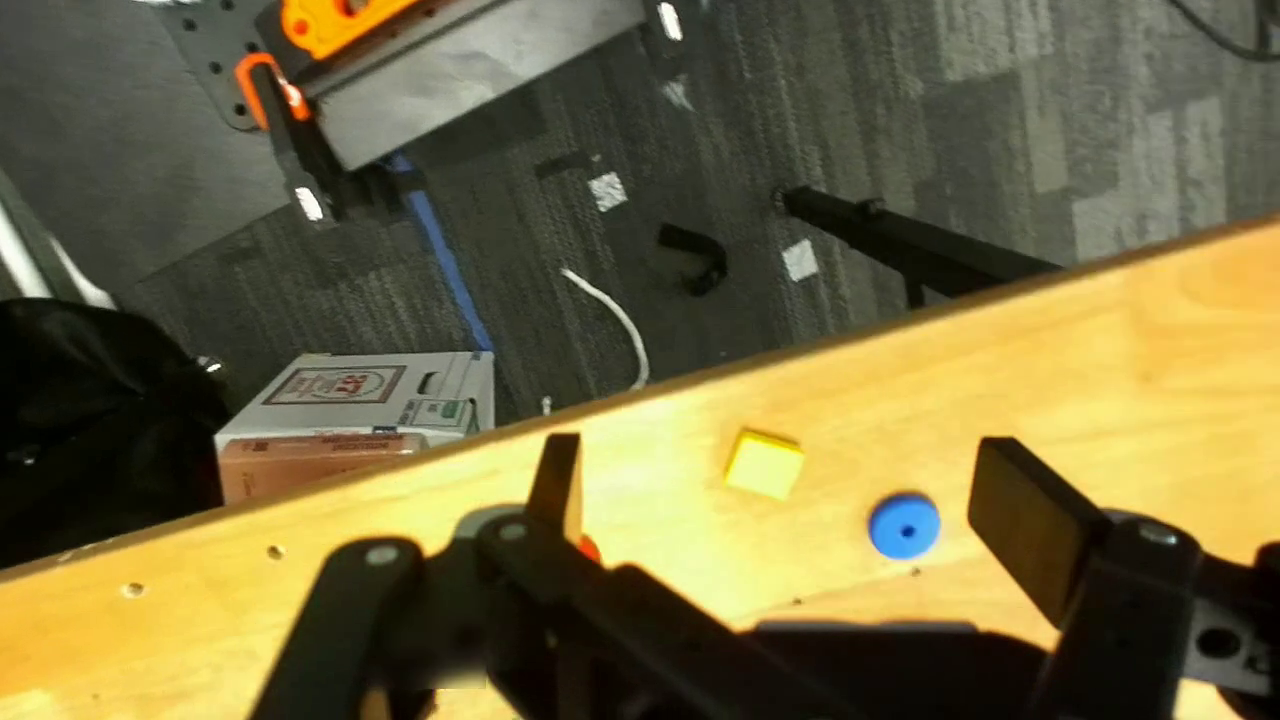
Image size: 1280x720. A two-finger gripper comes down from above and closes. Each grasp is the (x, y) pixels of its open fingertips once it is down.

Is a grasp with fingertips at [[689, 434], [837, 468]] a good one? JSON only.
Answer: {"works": true}

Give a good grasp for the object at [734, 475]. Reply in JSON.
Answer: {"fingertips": [[711, 445], [810, 472]]}

